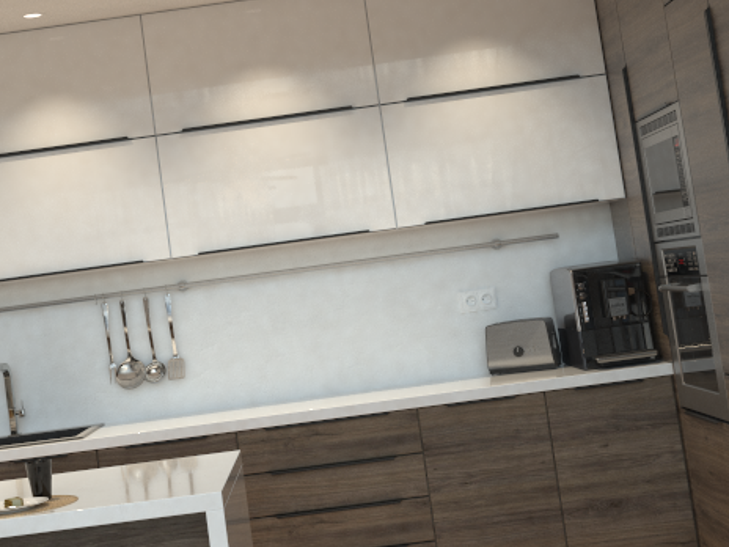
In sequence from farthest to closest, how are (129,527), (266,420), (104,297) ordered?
(104,297), (266,420), (129,527)

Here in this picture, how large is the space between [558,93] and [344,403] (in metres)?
1.42

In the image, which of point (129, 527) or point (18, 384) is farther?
point (18, 384)

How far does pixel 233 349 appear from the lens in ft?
18.2

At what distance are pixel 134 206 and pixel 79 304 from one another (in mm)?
556

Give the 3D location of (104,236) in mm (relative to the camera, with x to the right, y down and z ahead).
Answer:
(-986, -139, 5230)

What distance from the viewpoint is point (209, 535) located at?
10.4 feet

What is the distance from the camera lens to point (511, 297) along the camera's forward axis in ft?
18.4

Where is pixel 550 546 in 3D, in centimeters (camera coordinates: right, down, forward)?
(64, 94, 501)

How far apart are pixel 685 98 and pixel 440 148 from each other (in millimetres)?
1184

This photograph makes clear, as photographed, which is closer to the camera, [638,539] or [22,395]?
[638,539]

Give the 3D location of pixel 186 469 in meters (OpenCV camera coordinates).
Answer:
(-0.47, 0.51, 3.67)

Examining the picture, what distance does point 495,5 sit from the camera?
5290 mm

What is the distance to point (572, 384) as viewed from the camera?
500cm

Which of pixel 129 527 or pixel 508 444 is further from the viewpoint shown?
pixel 508 444

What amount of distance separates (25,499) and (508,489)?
2.12m

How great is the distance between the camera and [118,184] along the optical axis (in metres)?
5.23

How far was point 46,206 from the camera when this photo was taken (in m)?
5.22

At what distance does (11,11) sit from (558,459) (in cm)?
251

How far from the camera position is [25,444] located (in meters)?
4.98

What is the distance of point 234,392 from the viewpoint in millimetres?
5561

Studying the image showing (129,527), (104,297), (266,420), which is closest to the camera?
(129,527)

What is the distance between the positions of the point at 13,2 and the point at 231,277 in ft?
4.65
